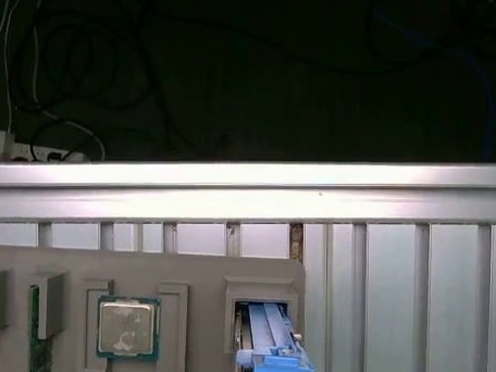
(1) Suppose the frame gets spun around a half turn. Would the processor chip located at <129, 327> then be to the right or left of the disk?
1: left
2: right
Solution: 2: right
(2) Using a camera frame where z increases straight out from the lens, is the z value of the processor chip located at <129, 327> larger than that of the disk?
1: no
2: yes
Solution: 2: yes
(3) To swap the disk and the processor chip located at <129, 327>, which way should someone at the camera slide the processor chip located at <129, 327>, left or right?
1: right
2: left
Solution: 1: right
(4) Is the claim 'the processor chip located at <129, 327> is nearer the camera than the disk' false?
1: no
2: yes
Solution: 2: yes
